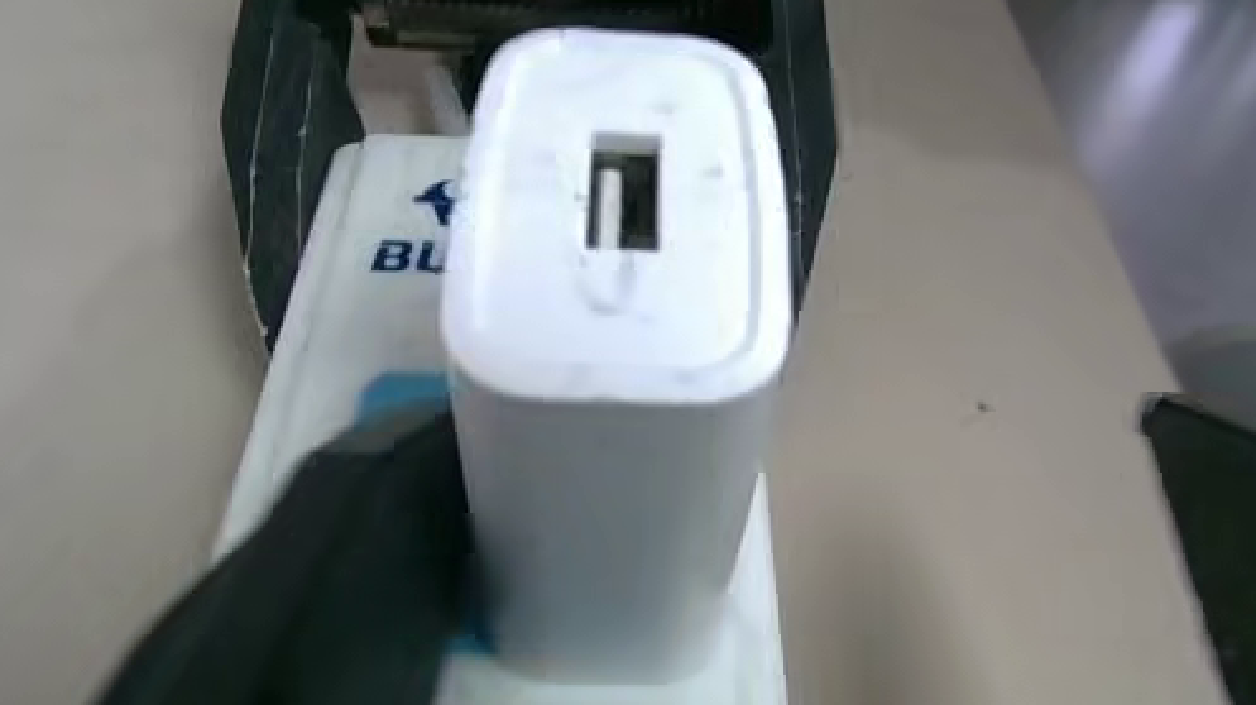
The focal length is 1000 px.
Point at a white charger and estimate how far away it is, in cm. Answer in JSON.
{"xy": [620, 238], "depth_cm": 8.4}
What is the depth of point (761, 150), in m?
0.088
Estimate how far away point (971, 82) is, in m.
0.239
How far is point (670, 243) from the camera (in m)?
0.080
